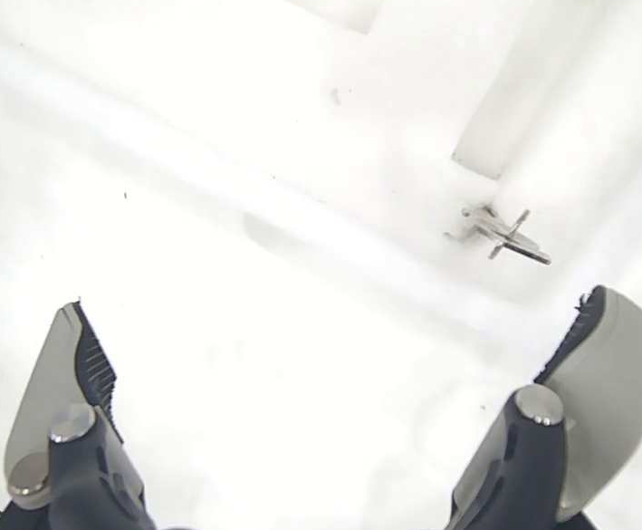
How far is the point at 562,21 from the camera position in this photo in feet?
0.478

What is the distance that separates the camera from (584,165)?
0.156m

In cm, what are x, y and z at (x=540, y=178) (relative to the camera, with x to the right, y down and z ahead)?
(8.1, -3.2, 16.0)

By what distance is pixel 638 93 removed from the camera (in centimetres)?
14.6

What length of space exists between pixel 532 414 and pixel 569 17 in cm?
13.9

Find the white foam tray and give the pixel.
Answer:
(15, 63)

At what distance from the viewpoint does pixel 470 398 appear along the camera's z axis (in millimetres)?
227

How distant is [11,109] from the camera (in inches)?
9.23

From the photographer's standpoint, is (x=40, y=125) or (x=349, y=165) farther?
(x=40, y=125)

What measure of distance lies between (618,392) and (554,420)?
1.7 centimetres

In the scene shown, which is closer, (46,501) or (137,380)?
(46,501)

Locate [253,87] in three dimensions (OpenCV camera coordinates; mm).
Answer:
(-27, -68, 168)

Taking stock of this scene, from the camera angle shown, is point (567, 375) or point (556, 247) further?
point (556, 247)

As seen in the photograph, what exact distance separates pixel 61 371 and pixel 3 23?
16.9 cm

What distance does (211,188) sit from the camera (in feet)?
0.600

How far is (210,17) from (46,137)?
13.4cm

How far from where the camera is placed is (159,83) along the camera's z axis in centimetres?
17.3

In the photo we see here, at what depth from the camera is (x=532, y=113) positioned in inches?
6.25
